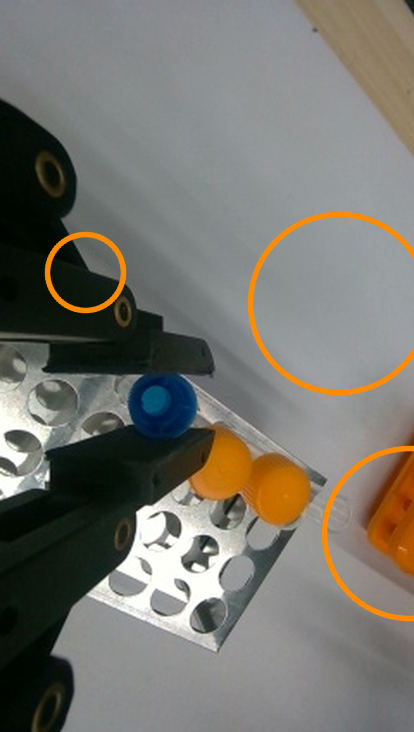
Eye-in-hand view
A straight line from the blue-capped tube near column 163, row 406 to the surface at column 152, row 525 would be 9.8 cm long.
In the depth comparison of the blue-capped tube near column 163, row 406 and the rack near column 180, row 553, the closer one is the blue-capped tube.
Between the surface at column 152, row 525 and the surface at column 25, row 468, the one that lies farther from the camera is the surface at column 152, row 525.
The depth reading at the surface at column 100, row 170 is 21.0 cm.
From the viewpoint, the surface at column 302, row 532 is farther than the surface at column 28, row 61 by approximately 8.8 cm.
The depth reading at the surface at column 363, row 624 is 31.1 cm.
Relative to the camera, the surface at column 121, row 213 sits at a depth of 21.6 cm.
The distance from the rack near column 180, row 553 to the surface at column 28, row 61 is 25.7 cm.
